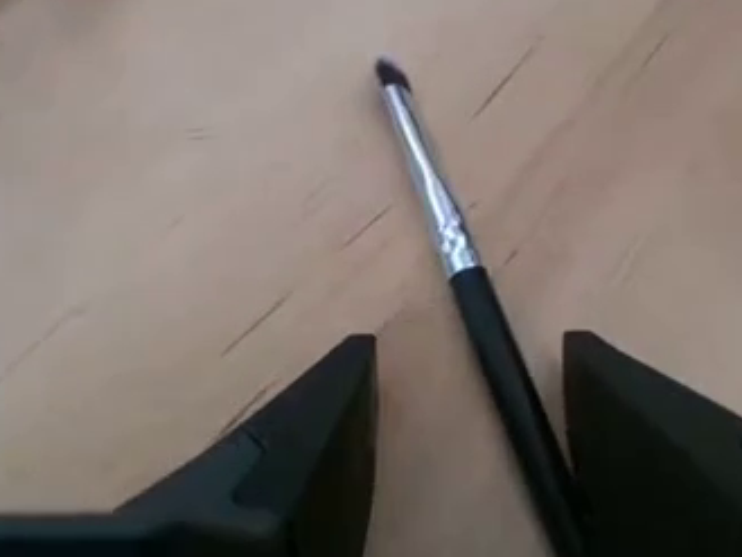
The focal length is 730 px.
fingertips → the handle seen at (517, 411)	0.9 cm
